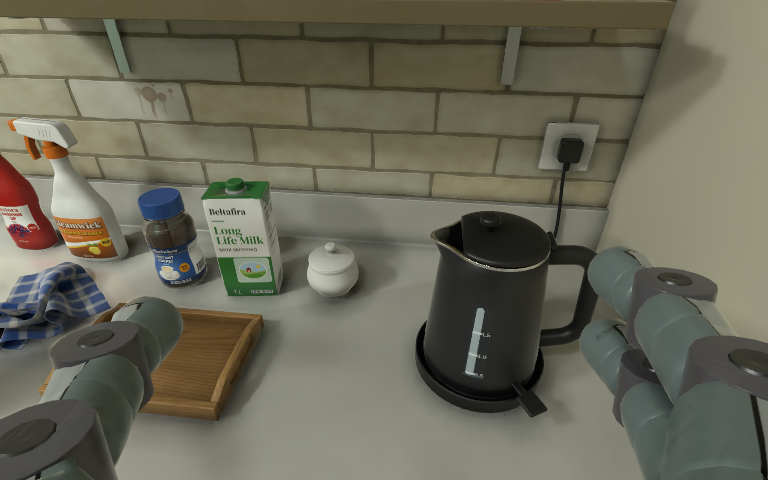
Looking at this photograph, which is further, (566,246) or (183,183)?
(183,183)

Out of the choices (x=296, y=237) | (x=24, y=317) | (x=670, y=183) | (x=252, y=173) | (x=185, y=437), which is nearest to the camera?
(x=185, y=437)

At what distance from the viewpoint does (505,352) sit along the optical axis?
0.513 meters

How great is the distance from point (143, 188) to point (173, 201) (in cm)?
24.8

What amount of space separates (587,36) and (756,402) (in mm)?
719

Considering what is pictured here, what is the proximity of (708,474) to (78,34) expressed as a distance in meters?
0.962

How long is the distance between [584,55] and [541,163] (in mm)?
180

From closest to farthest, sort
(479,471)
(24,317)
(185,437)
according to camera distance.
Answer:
(479,471) < (185,437) < (24,317)

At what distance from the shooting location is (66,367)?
0.094 meters

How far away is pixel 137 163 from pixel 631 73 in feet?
2.987

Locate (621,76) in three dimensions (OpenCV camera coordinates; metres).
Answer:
(0.373, -0.257, 0.668)

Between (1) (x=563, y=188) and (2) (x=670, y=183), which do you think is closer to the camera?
(2) (x=670, y=183)

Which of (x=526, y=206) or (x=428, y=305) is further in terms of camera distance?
(x=526, y=206)

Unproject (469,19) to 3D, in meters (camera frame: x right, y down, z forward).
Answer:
(0.092, -0.236, 0.455)

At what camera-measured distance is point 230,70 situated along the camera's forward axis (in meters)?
0.732

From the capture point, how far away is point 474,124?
73.6cm

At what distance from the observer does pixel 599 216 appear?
2.589 feet

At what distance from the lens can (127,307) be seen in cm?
12.0

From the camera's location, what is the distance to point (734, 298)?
45.7cm

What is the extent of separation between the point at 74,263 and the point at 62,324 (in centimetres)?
16.9

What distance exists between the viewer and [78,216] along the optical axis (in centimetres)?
75.9

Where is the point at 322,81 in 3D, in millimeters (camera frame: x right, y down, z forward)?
(-105, -270, 725)

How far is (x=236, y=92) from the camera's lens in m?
0.752
